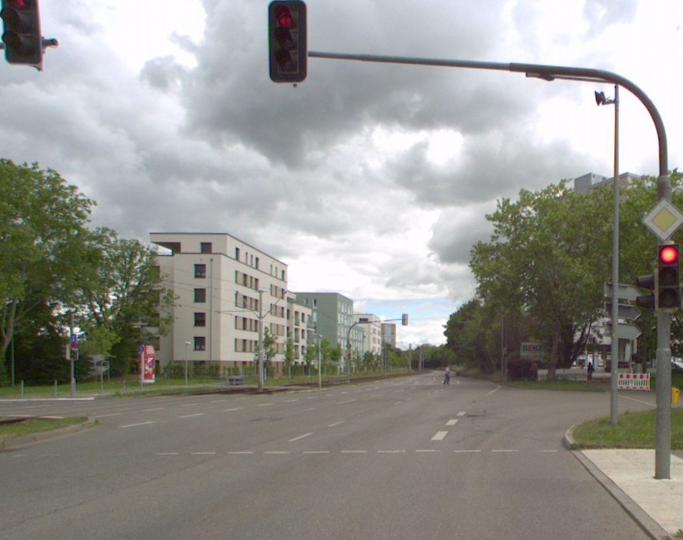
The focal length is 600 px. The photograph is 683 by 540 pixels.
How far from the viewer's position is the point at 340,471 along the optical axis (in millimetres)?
8885

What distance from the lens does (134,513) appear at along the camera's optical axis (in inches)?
269

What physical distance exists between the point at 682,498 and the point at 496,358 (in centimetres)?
5601

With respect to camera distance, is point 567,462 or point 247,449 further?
point 247,449

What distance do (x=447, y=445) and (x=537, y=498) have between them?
4.87 metres

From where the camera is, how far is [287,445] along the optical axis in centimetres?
1212

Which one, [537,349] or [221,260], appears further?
[221,260]

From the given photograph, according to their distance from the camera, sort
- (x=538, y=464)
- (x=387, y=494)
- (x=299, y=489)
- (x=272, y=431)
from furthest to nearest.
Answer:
(x=272, y=431)
(x=538, y=464)
(x=299, y=489)
(x=387, y=494)

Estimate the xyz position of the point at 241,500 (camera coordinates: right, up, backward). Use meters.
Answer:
(-1.14, -2.68, -7.19)

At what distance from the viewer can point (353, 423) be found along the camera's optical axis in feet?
54.1

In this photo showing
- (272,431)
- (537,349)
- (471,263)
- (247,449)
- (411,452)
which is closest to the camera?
(411,452)

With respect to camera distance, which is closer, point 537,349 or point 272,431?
point 272,431

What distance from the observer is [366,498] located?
23.1ft

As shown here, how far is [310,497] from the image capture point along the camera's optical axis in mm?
7195

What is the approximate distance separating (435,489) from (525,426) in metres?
7.70

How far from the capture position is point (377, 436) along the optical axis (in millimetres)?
13026

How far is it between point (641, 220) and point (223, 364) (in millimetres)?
73087

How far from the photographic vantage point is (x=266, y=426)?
16.9 metres

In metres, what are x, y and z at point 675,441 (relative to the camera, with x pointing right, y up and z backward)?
(6.07, -3.02, -9.66)

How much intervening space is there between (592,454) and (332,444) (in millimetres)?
5300

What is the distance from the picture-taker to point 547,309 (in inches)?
1793

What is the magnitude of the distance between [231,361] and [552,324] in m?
43.5

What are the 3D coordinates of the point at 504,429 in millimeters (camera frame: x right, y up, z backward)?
(3838, -3693, -13476)
